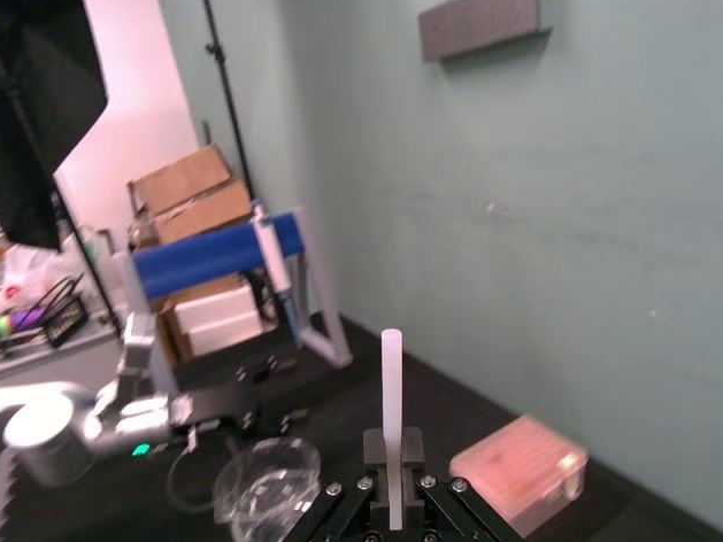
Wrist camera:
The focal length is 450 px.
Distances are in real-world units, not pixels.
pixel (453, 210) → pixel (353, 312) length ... 0.683 metres.
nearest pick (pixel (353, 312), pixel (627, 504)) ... Pixel (627, 504).
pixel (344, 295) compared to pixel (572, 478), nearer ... Pixel (572, 478).
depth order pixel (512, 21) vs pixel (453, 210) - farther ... Pixel (453, 210).
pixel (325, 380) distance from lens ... 0.759 metres.
